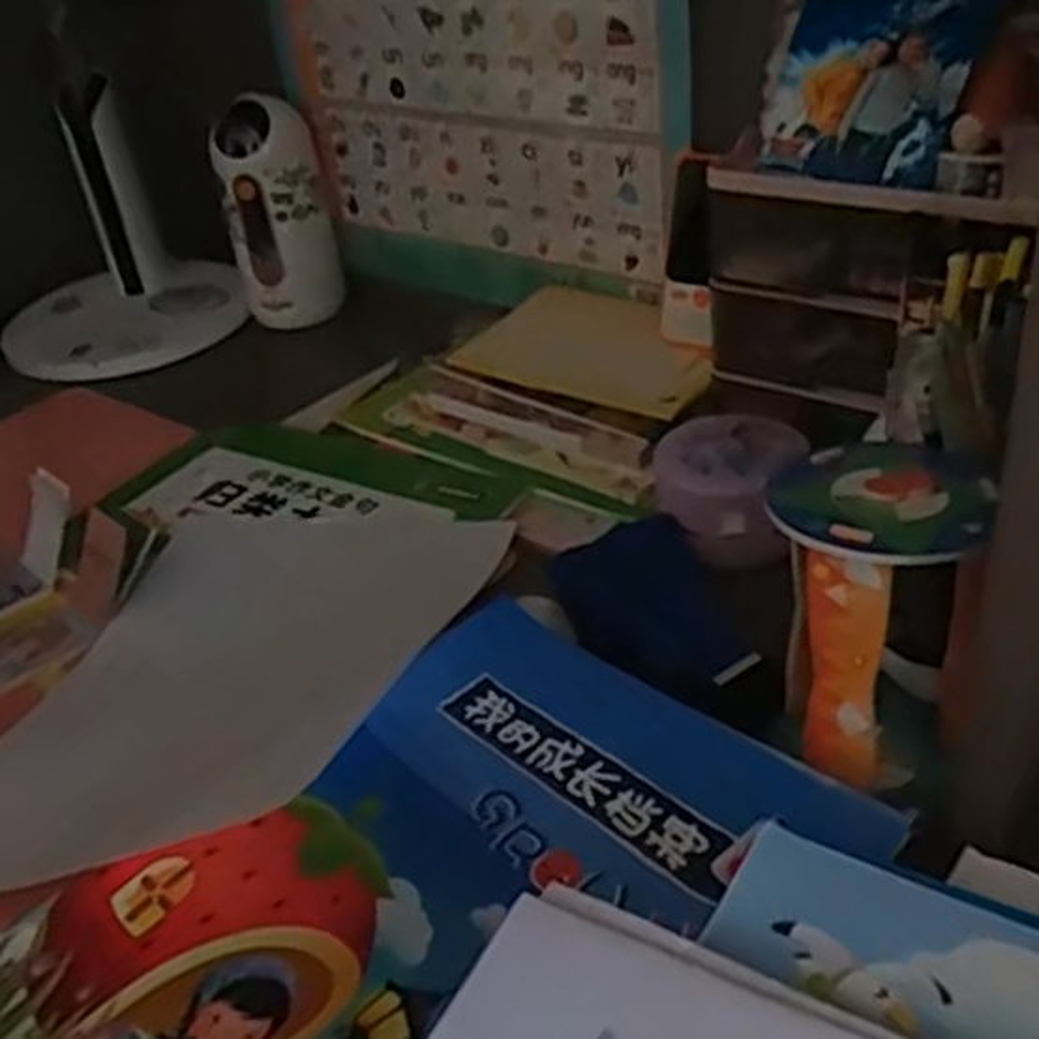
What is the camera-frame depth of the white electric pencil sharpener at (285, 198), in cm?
95.9
